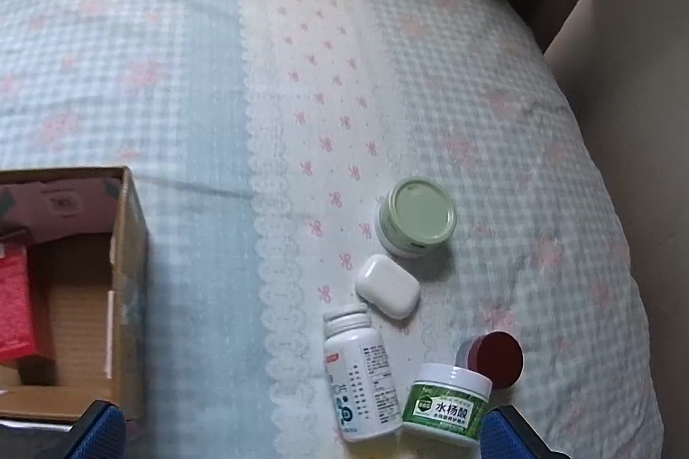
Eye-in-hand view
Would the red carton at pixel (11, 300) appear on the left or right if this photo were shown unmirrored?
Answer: left
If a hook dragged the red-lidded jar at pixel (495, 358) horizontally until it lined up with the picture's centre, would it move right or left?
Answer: left
